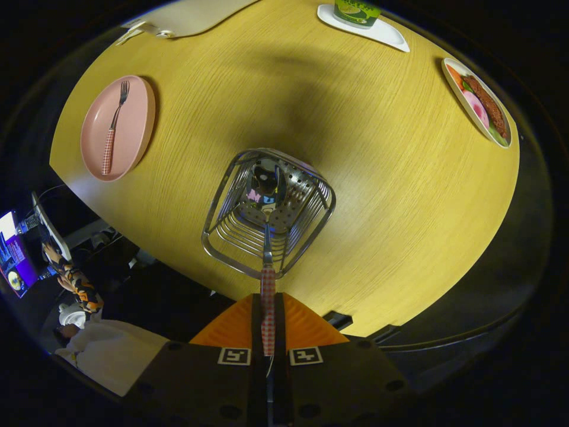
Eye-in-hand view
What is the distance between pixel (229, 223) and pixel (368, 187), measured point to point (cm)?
About 18.1 centimetres
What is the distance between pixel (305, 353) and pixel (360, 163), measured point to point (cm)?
About 21.2 centimetres
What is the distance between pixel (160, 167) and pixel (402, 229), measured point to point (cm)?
About 35.0 centimetres
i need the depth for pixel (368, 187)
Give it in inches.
About 8.5 inches
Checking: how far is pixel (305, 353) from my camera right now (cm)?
About 6.2 centimetres
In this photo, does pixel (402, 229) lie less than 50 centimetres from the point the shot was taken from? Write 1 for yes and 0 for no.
1
